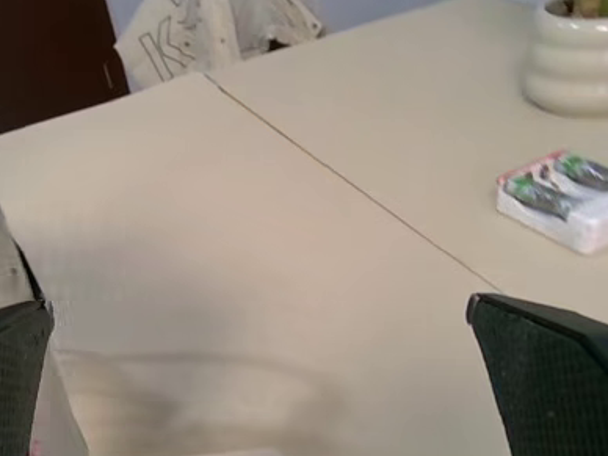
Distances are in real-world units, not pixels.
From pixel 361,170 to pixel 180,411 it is 266mm.
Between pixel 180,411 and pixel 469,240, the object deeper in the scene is pixel 469,240.
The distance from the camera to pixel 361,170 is 505mm.
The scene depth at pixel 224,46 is 1334mm.
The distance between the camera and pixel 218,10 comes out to 1367mm.
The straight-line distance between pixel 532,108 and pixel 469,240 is 203mm.
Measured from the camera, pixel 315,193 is 482mm away.
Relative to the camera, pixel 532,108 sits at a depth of 560mm.
